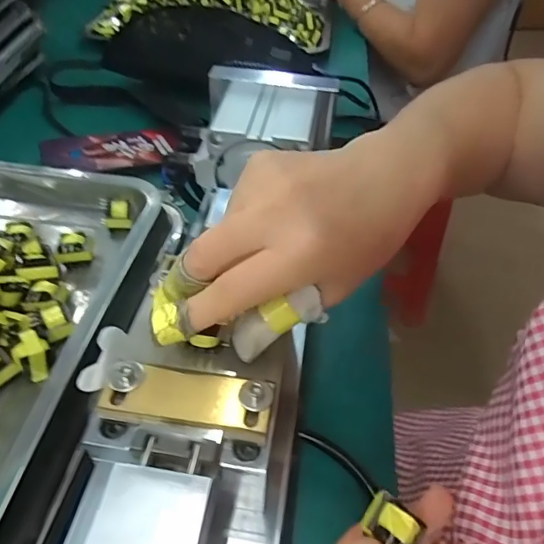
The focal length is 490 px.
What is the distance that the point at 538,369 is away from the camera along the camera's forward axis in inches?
9.47

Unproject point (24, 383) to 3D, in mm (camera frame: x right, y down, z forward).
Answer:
(-150, 67, 295)

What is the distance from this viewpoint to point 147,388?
0.22 m

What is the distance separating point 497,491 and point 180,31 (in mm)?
565

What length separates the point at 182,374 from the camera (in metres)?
0.23

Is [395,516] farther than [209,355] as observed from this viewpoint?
No

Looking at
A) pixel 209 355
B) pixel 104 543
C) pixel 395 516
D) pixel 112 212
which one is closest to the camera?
pixel 104 543

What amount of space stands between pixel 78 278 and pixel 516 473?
304 millimetres

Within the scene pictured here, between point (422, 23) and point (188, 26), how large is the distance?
0.42 metres

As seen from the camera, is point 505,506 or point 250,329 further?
point 505,506

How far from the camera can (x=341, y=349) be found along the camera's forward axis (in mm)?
327

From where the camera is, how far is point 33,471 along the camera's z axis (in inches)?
11.37

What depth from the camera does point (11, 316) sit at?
30.0 centimetres

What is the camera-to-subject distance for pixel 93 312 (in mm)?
318

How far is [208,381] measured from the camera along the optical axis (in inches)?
8.92

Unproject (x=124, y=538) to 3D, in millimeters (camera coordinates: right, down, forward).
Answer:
(-53, 97, 177)

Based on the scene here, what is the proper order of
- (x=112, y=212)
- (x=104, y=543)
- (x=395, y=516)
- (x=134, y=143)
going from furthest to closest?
1. (x=134, y=143)
2. (x=112, y=212)
3. (x=395, y=516)
4. (x=104, y=543)

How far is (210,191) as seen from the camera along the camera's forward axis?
14.75 inches

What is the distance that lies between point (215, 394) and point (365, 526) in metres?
0.09

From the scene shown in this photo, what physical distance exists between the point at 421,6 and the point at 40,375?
772 mm

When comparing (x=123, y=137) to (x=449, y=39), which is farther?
(x=449, y=39)

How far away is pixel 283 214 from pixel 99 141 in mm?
406

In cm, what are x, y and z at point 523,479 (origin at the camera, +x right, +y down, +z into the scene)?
(12.3, 10.1, 23.9)
